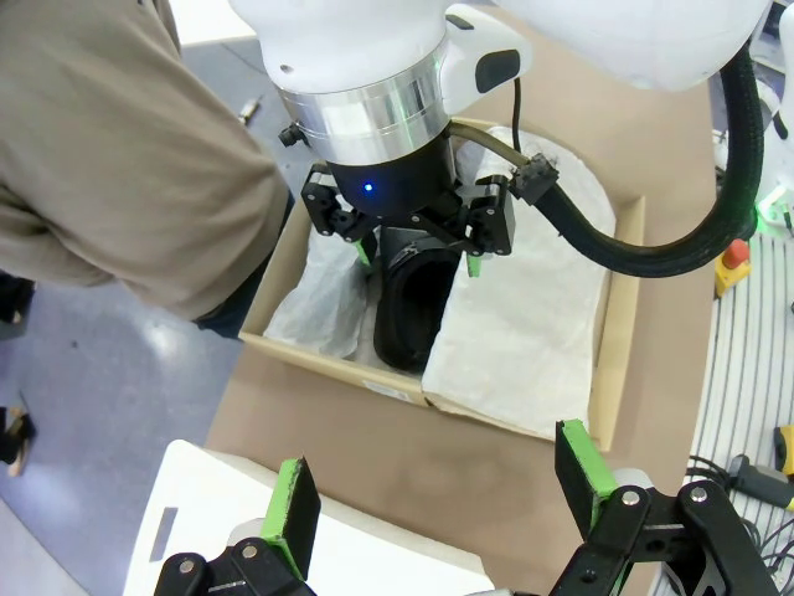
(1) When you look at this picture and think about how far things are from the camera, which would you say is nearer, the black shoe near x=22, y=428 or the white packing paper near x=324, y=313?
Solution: The white packing paper.
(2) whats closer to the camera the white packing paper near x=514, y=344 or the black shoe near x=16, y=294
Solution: The white packing paper.
